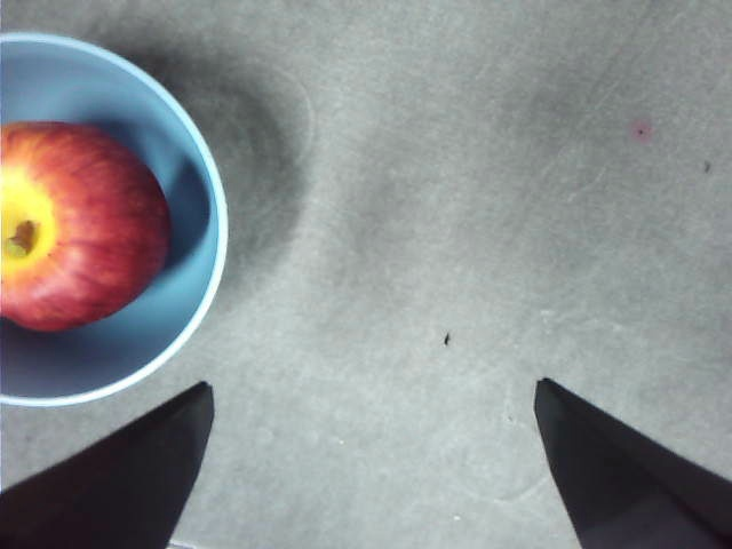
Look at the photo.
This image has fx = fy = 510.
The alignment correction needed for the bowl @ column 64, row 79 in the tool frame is eleven centimetres to the left and seven centimetres up.
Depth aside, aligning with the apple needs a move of nine centimetres to the left and three centimetres up.
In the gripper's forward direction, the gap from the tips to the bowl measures ten centimetres.
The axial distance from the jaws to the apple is five centimetres.
